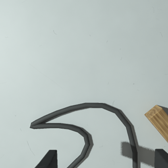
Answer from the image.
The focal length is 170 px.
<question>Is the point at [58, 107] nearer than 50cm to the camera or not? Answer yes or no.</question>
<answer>yes</answer>
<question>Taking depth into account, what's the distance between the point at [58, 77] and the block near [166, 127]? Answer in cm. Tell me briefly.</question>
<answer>13.4cm or so.</answer>
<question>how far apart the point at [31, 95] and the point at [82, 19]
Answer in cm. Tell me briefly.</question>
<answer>roughly 10.5cm</answer>
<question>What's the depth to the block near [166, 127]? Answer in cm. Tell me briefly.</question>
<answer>Approximately 18.1cm.</answer>
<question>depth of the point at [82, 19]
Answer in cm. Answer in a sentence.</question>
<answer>The depth is 19.2cm.</answer>
